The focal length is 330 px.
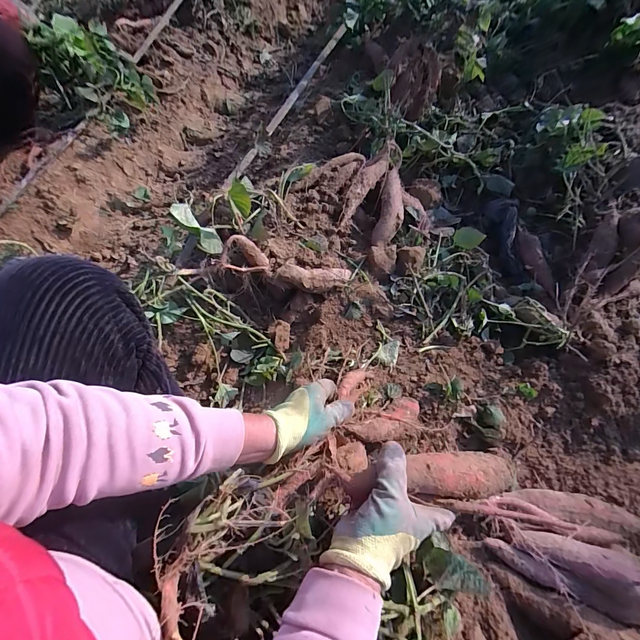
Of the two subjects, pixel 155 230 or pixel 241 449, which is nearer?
pixel 241 449

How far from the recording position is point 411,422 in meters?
0.514

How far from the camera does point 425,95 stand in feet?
2.782

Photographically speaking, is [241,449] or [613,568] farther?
[613,568]

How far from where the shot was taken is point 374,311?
0.687 m

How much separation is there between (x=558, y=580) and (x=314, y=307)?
0.566 metres

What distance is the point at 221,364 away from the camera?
663 mm

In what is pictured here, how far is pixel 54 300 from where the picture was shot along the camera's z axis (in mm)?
314

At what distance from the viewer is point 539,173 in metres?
0.818

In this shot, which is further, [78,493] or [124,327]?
[124,327]

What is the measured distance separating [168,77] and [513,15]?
1.221 meters

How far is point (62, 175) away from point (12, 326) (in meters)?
0.869

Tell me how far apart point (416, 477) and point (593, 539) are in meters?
0.357

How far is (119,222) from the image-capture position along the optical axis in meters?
1.027

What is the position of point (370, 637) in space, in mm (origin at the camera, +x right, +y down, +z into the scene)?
(40, 253, 263)

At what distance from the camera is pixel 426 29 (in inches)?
30.28

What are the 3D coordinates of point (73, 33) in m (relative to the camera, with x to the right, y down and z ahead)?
(-0.666, -0.775, 0.893)

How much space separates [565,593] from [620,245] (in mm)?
616

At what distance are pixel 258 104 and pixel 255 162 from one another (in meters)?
0.462

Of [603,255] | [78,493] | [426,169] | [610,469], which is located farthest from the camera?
[426,169]

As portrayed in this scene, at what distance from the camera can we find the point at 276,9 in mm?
1381

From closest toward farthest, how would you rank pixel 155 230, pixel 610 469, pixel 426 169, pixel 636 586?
1. pixel 636 586
2. pixel 610 469
3. pixel 426 169
4. pixel 155 230

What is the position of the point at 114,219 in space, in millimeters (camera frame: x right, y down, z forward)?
(-636, -311, 1022)
